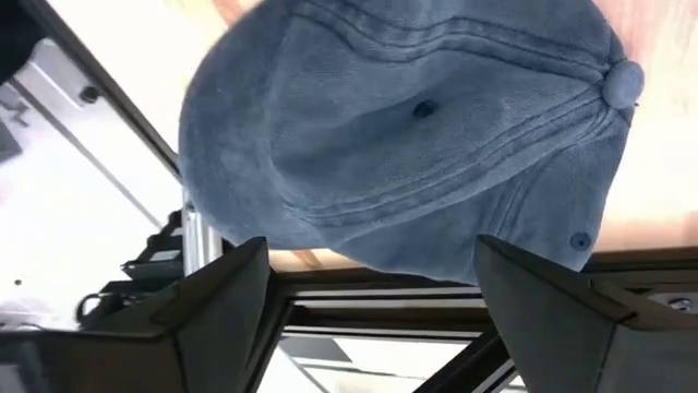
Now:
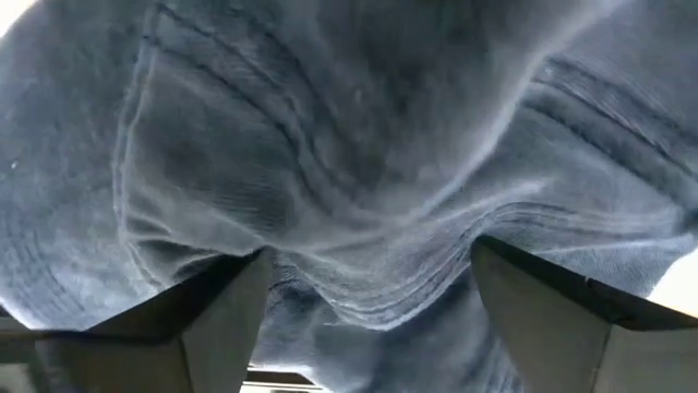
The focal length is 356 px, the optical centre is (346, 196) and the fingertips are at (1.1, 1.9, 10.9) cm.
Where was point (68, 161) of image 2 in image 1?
[247, 79]
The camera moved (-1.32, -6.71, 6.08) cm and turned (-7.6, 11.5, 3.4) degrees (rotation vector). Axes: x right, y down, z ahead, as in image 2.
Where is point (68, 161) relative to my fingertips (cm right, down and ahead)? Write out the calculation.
Same point in image 1: (247, 79)
Lens distortion: small
Corrected for the turn = (247, 79) rotated by (7.6, -11.5, -3.4) degrees = (146, 20)
Parallax in y = 20 - 161 = -141 px
Pixels from centre = 20 - 196 = -176 px
Depth = (focal length * move down - pixels from centre * move ahead) / parallax = (356 * (-6.71) - (-176) * 6.08) / (-141) = (-2388.76 - (-1070.08)) / (-141) = -1318.68 / (-141) = 9.4 cm
Right of the camera = (x - centre x) * depth / focal length = (68 - 346) * 9.4 / 356 = -7.3 cm
Down from the camera = (y - centre y) * depth / focal length = (161 - 196) * 9.4 / 356 = -0.9 cm
From the fingertips = (right, down, depth) - fingertips = (-7.3, -0.9, 9.4) - (1.1, 1.9, 10.9) = (-8.4, -2.8, -1.5) cm
Between the fingers? no
